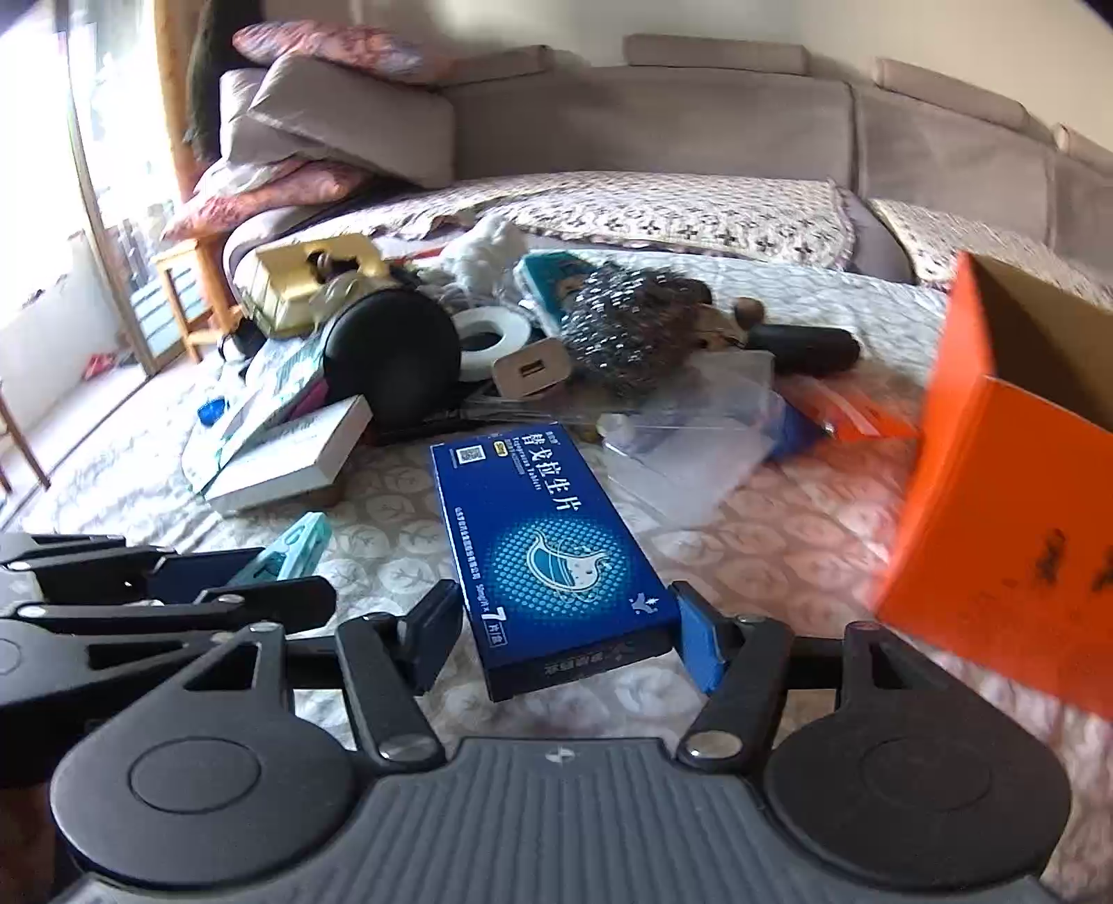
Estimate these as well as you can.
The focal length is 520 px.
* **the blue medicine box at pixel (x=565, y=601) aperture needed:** 4.8 centimetres
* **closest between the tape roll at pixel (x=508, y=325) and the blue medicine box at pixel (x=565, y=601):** The blue medicine box
